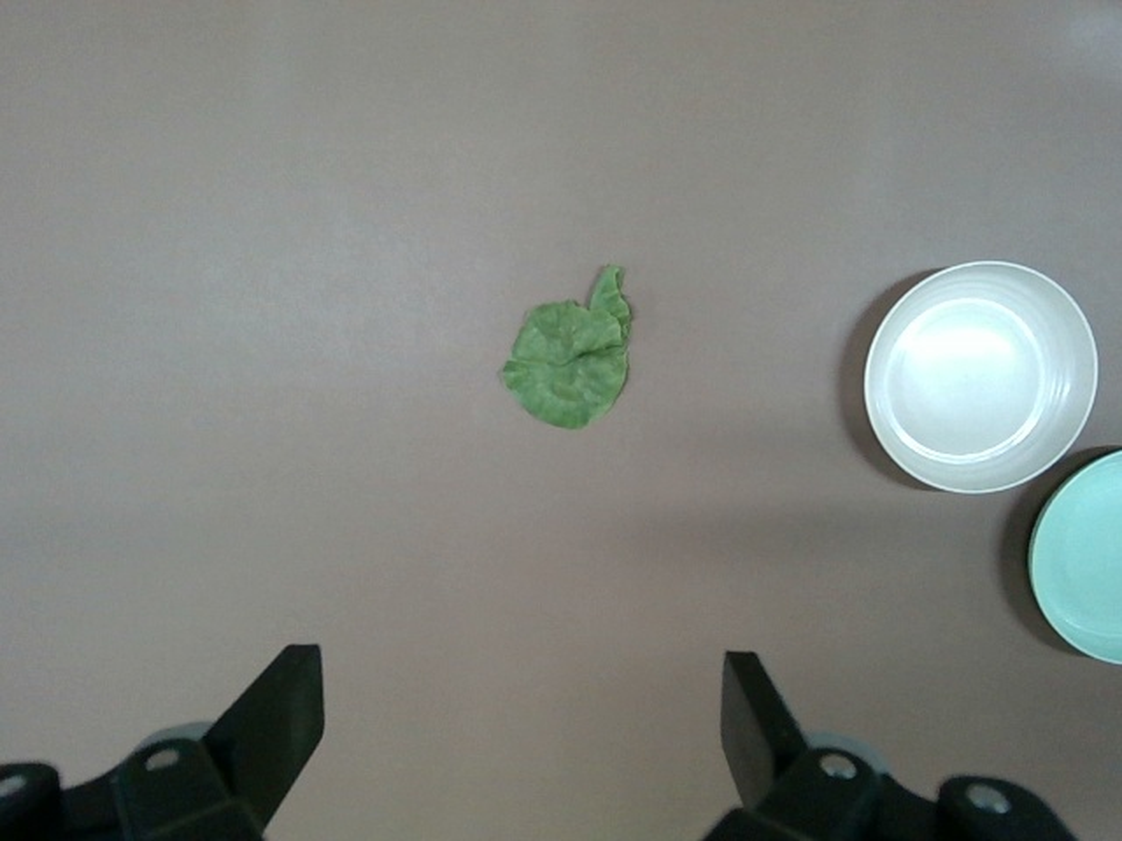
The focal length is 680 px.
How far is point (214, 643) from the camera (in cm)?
63.0
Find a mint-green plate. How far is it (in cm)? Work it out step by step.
Position in the image: (1077, 535)
Opposite edges: (1075, 473), (1075, 647)
Span in pixels = 647 - 473 = 174 px
Physical span ≈ 15.9 cm
Distance from the camera = focal length * physical span / span in pixels = 680 * 15.9 / 174 = 62.1 cm
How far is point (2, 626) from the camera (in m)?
0.629
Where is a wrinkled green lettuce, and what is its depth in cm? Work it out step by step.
Position in the image: (567, 368)
Opposite edges: (543, 419), (614, 266)
Span in pixels = sqrt((614 - 543)^2 + (419 - 266)^2) = 169 px
Physical span ≈ 14.6 cm
Distance from the camera = focal length * physical span / span in pixels = 680 * 14.6 / 169 = 58.7 cm
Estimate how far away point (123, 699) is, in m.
0.636
